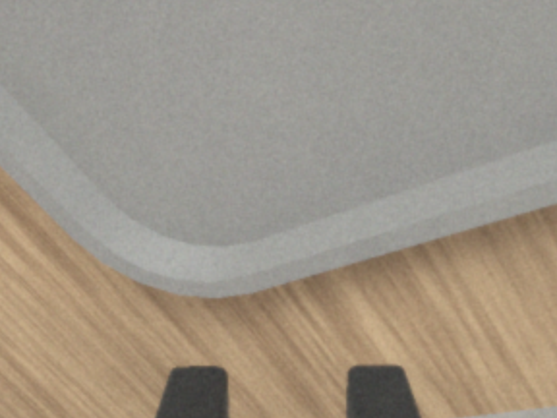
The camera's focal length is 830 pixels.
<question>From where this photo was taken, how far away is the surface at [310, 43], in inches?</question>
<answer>The distance from the camera to the surface at [310, 43] is 5.5 inches.</answer>
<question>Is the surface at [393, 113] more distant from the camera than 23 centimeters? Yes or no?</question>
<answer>no</answer>
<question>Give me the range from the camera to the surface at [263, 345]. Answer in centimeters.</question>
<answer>In camera coordinates, the surface at [263, 345] has a depth of 20.7 centimeters.</answer>
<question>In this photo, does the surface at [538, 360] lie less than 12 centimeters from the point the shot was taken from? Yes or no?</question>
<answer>no</answer>
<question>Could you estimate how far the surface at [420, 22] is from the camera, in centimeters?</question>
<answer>The surface at [420, 22] is at a depth of 13.2 centimeters.</answer>
